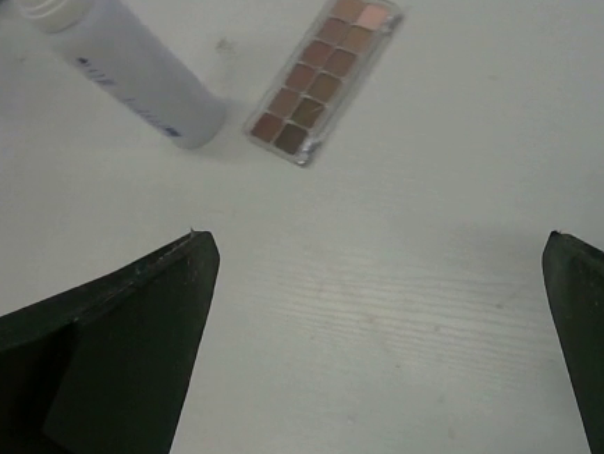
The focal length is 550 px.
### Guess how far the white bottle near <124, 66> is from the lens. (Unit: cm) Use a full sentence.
The depth at the white bottle near <124, 66> is 29.8 centimetres.

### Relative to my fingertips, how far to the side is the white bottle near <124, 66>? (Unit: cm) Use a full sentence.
The arm's lateral step to align the jaws with the white bottle near <124, 66> is 13.9 centimetres to the left.

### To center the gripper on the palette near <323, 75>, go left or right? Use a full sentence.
To bring the tool in line with the palette near <323, 75>, nudge it left.

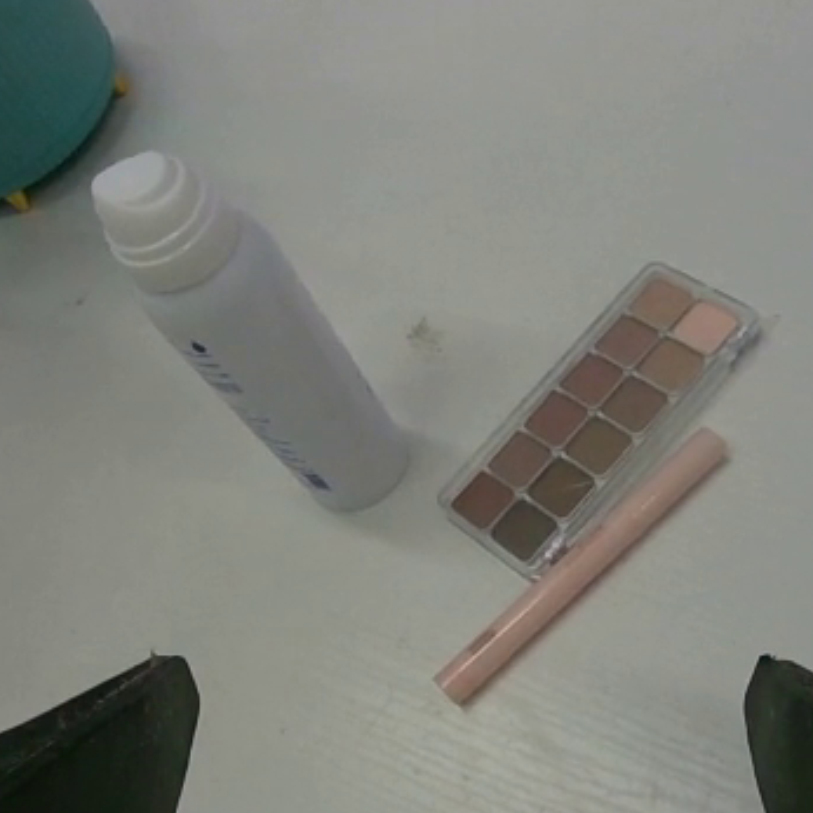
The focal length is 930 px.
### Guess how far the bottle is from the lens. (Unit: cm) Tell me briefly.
The depth at the bottle is 27.4 centimetres.

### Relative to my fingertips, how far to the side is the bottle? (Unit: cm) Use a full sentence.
The arm's lateral step to align the jaws with the bottle is 6.1 centimetres to the left.

